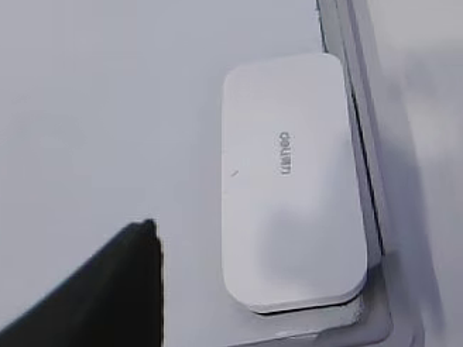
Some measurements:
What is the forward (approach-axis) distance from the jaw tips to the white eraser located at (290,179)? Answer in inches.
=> 6.1 in
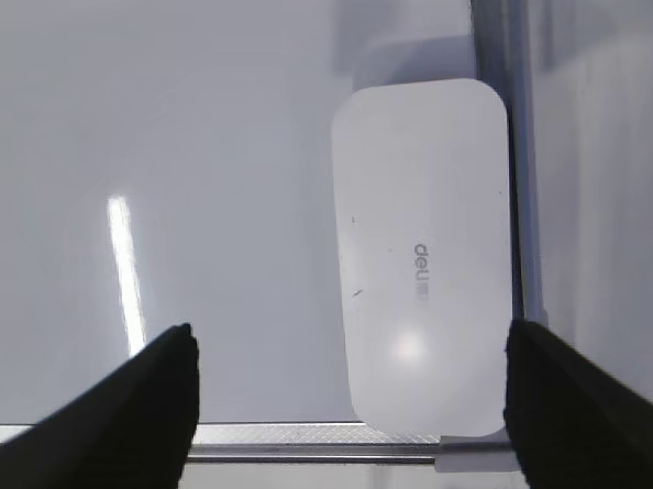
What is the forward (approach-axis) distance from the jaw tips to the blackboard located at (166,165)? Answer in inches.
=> 5.4 in
